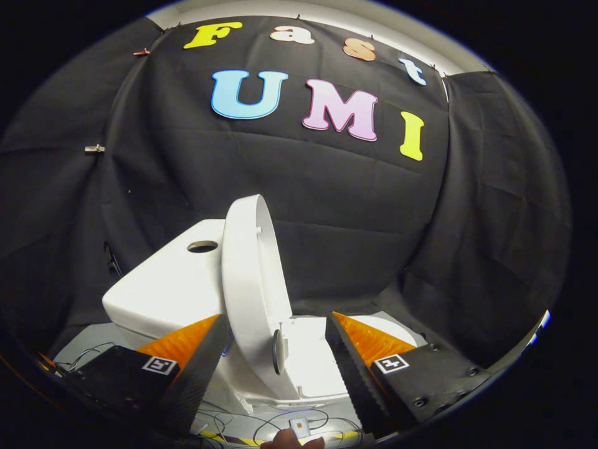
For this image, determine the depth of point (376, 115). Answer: About 80.1 cm
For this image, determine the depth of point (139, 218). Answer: About 77.1 cm
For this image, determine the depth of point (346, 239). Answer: About 96.0 cm
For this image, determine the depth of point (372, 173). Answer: About 87.2 cm
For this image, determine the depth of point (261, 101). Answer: About 69.3 cm
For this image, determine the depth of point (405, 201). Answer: About 96.0 cm
